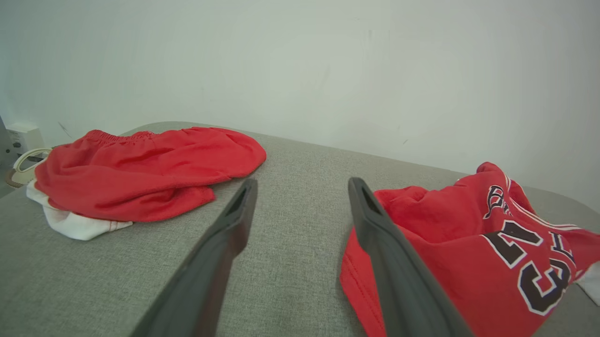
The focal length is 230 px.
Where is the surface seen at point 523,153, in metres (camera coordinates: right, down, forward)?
(0.635, -0.071, 0.599)

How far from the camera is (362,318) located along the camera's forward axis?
16.3 centimetres

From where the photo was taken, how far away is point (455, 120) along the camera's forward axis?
578mm

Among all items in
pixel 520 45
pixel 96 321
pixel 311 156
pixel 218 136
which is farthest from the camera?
pixel 520 45

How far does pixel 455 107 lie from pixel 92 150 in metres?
0.742

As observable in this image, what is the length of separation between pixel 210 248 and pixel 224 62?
0.595 metres

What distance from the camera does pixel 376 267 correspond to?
0.075 meters

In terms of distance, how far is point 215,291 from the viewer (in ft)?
0.205

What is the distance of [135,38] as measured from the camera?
0.533 meters

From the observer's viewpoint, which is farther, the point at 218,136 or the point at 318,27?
the point at 318,27

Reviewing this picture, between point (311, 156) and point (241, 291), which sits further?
point (311, 156)

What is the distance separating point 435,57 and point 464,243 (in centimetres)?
50.8

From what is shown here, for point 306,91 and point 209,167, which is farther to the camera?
point 306,91

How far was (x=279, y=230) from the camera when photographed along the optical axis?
0.232 meters

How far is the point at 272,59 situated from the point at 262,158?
33.9cm

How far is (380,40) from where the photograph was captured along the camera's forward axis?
0.508 m

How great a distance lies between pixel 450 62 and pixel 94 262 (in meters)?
0.721

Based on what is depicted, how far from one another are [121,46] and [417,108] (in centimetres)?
77.3

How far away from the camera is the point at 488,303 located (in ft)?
0.533

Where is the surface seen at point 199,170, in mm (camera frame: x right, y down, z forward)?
(-120, -10, 268)

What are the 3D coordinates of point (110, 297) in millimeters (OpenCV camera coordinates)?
(-141, 90, 160)

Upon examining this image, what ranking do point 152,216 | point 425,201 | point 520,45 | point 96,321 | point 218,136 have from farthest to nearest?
point 520,45 > point 218,136 > point 425,201 > point 152,216 > point 96,321

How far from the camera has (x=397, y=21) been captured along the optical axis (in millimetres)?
489
